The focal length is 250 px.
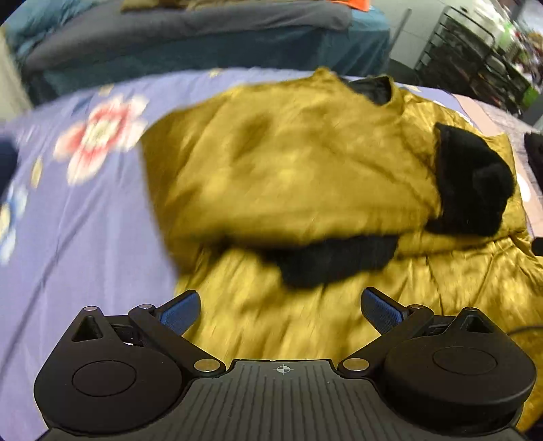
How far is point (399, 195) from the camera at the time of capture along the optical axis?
0.648 ft

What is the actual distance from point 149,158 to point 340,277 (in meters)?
0.19

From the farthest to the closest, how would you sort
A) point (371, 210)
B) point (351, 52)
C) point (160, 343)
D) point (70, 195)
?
point (351, 52), point (70, 195), point (371, 210), point (160, 343)

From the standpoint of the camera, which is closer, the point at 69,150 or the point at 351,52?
the point at 69,150

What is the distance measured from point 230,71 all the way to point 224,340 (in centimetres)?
37.6

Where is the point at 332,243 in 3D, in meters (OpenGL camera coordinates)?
(0.039, -0.011, -0.178)

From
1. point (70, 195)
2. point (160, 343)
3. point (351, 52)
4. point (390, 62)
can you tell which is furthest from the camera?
point (390, 62)

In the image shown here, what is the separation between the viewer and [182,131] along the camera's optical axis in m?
0.20

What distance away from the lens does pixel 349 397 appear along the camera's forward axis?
0.05 m

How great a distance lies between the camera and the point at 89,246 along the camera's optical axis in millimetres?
196

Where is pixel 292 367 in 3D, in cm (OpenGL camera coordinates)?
(0.4, -3.8, -6.1)

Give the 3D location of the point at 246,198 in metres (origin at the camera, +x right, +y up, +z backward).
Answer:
(-0.022, 0.020, -0.167)

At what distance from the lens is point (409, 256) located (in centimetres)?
22.0

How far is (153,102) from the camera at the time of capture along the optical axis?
28.8 cm

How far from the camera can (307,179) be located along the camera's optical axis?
0.587 feet

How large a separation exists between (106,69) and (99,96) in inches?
22.59

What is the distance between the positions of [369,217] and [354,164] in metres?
0.05

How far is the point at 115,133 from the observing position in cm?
25.7

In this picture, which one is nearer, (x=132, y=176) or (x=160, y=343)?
(x=160, y=343)

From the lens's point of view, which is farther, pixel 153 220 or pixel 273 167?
pixel 153 220

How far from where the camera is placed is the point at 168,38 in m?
0.55

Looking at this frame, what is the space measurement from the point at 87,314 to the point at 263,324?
0.12 meters

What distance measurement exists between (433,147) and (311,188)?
159 millimetres
